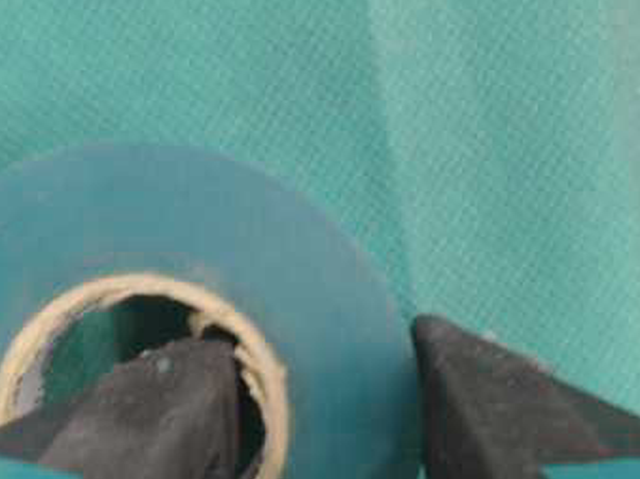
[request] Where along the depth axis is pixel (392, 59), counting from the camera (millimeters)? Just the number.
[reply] 166
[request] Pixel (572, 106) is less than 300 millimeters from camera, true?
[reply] yes
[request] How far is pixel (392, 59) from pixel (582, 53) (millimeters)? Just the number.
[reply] 26
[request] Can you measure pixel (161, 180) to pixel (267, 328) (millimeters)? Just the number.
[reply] 22
